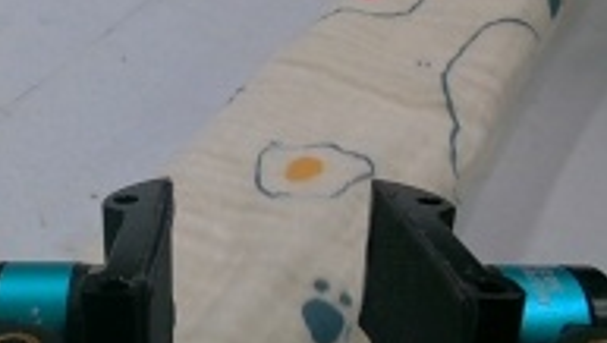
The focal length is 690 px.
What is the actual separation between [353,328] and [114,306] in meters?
0.09

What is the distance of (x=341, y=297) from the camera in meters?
0.15

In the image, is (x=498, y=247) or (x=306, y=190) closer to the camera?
(x=306, y=190)

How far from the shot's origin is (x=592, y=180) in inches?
9.25

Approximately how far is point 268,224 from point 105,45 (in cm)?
11.7

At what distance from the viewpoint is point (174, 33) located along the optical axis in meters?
0.25

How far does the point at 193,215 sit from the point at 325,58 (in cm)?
7.5

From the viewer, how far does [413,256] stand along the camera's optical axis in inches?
3.53

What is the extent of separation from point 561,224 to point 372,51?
78mm

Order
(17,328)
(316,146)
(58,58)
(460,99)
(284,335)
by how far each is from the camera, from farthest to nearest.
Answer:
(58,58) > (460,99) > (316,146) > (284,335) > (17,328)

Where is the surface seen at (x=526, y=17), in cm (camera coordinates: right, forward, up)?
(7.2, 24.1, 5.1)

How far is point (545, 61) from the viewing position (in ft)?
0.90

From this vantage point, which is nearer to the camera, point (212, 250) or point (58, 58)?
point (212, 250)

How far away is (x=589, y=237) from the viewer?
0.22 metres

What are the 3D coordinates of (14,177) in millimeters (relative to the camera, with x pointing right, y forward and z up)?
(-87, 196, -2)

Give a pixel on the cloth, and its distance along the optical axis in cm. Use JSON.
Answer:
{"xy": [278, 300], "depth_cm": 14.1}

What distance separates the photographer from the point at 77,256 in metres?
0.18

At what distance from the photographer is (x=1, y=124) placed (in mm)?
209
